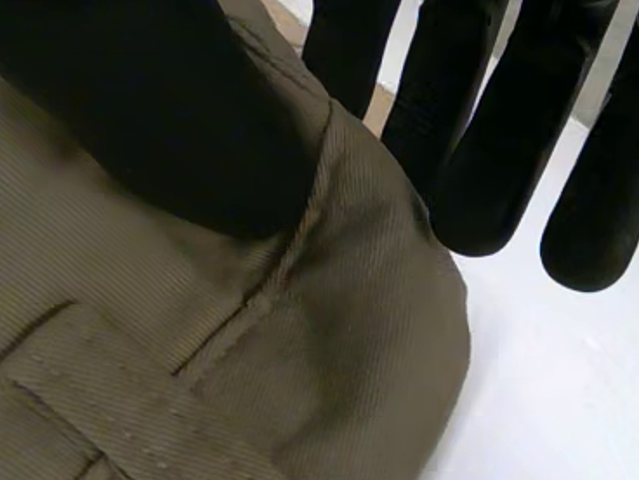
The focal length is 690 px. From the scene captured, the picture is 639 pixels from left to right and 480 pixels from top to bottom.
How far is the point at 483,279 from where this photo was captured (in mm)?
285

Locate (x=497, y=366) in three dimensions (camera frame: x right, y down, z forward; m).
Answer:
(0.065, 0.046, 0.243)

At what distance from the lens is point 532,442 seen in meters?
0.222

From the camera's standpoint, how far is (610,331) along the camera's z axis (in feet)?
1.009

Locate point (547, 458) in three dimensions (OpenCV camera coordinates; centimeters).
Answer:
(7.6, 7.3, 21.9)

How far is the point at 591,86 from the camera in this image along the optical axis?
1.968 ft

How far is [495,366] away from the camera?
0.799ft

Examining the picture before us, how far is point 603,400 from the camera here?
0.261 metres

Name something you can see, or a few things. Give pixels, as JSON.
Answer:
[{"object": "shorts", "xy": [37, 435]}]

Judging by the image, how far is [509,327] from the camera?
0.265 m

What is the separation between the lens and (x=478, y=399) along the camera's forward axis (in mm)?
224
